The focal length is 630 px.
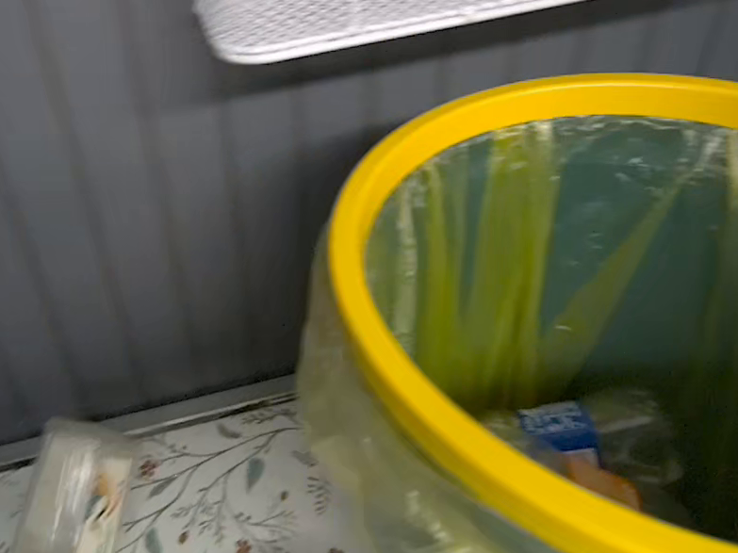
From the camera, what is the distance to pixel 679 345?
438 mm

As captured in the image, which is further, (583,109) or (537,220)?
(537,220)

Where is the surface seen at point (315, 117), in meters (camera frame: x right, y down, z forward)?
(-0.044, -0.114, 0.482)

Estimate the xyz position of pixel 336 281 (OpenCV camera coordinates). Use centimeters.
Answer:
(-1.5, 0.2, 26.0)

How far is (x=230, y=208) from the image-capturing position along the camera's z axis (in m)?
0.500

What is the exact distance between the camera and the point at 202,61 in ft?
1.377

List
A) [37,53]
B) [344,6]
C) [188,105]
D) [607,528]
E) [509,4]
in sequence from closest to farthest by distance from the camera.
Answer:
[607,528], [344,6], [509,4], [37,53], [188,105]

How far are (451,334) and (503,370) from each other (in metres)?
0.064

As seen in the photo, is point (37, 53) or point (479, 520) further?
point (37, 53)

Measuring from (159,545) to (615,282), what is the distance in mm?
372

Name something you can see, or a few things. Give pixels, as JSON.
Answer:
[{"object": "blurry clear bottle", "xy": [65, 532]}]

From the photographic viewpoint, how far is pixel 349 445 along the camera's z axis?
23.7cm

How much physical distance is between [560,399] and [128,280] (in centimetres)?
34.0

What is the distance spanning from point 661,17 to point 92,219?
0.464 m

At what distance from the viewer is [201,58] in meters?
0.418

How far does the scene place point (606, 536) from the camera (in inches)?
7.59

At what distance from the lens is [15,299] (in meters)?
0.474

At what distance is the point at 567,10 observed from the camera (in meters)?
0.511
